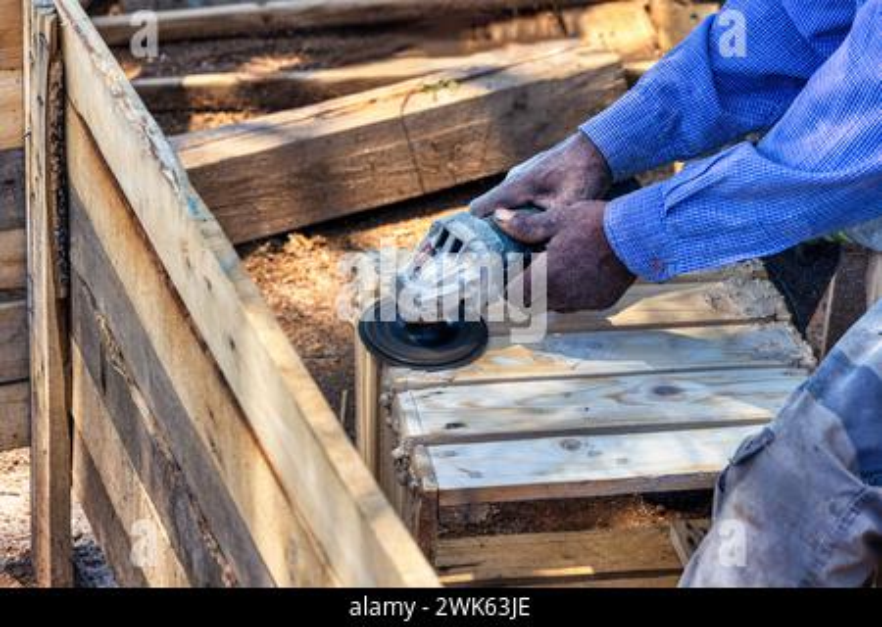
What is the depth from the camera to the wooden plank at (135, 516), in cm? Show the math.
Opposite edges: (77, 433), (154, 587)
Physical size parallel to the image plane ≈ 32.4 cm
Apparent size = √((154 − 77)² + (587 − 433)²) = 172 px
Focal length ≈ 1590 px
Distance from the camera = focal length × physical size / apparent size = 1590 × 32.4 / 172 = 299.5 cm
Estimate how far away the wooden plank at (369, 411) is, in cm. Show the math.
Opposite edges: (356, 330), (376, 475)
Physical size parallel to the image plane ≈ 29.8 cm
Apparent size = √((376 − 356)² + (475 − 330)²) = 146 px
Distance from the camera = focal length × physical size / apparent size = 1590 × 29.8 / 146 = 324.5 cm
